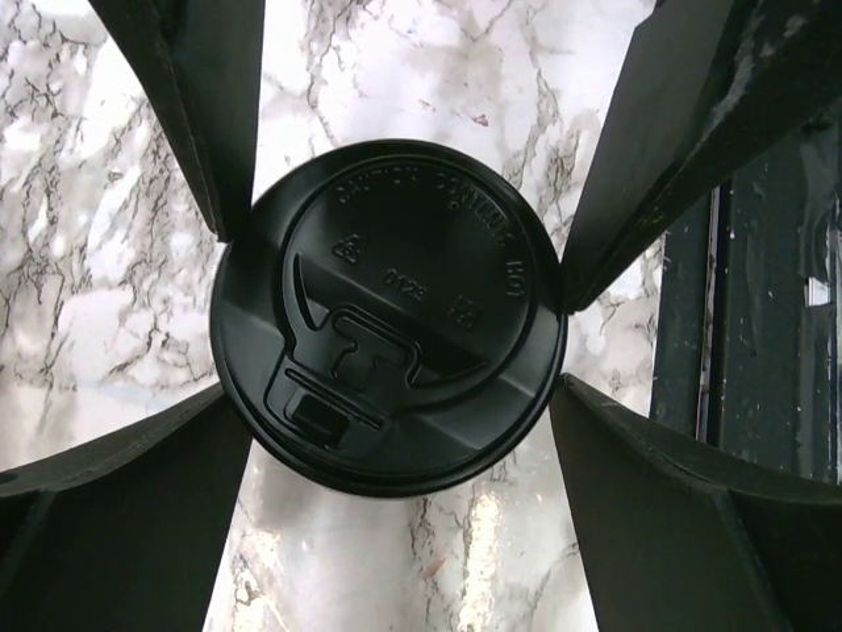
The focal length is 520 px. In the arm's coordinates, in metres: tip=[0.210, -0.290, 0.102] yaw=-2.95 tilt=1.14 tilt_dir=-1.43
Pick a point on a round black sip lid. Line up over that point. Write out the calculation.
Round black sip lid: at (390, 325)
Going straight down, the gripper lands at: (402, 387)
Gap right in the picture ≈ -0.006 m
Gap up in the picture ≈ 0.007 m
Picture right, in the arm's axes = (cos(yaw), sin(yaw)) = (cos(-2.95), sin(-2.95)) = (-0.982, -0.190)
Picture up, in the arm's axes = (-sin(yaw), cos(yaw)) = (0.190, -0.982)
Move = gap right × picture right + gap up × picture up = -0.006 × (-0.982, -0.190) + 0.007 × (0.190, -0.982) = (0.007, -0.006) m
Goal = tip + move = (0.210, -0.290) + (0.007, -0.006) = (0.217, -0.296) m
Length of the move = √(0.007² + (-0.006)²) = 0.009 m
Lined up already (within 0.02 m)? 0.009 < 0.02, so yes
